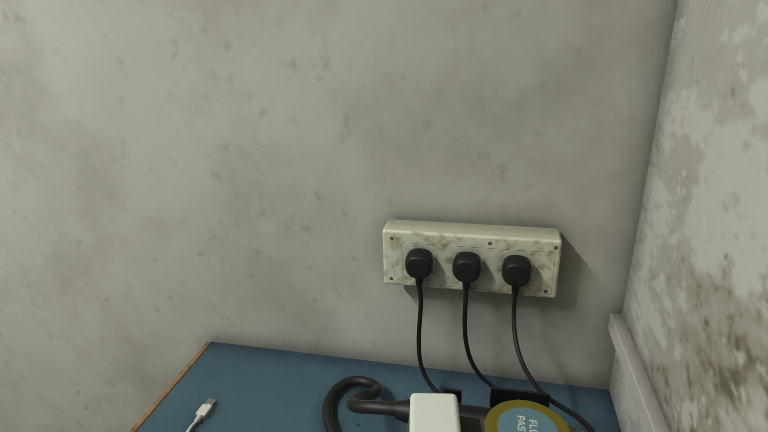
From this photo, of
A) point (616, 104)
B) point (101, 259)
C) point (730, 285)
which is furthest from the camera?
point (101, 259)

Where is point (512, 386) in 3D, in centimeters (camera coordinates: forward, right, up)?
(68.4, 18.3, -24.3)

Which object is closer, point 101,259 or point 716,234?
point 716,234

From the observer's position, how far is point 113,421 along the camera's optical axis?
37.21 inches

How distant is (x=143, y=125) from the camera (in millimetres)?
683

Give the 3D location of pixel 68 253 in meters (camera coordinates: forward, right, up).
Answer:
(0.807, -0.529, -0.063)

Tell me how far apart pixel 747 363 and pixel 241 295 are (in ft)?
2.098

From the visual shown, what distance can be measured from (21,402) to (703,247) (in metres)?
1.224

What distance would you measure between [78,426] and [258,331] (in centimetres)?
52.1

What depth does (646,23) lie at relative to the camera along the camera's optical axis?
504 mm

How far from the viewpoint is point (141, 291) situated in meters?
0.802

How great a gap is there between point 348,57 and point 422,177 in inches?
6.86

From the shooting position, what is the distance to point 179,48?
24.75 inches

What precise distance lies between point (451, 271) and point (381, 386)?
191 millimetres

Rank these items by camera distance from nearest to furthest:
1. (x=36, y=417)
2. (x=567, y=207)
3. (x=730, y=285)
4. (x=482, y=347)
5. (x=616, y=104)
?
(x=730, y=285)
(x=616, y=104)
(x=567, y=207)
(x=482, y=347)
(x=36, y=417)

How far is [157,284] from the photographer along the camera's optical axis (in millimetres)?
788

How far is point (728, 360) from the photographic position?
35.1cm

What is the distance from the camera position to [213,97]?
0.644 metres

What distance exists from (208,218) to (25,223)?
0.348 meters

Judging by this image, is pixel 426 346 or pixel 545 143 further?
pixel 426 346

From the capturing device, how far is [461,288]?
0.622m

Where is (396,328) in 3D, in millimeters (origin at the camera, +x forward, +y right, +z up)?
(716, 19, -167)

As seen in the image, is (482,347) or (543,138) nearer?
(543,138)
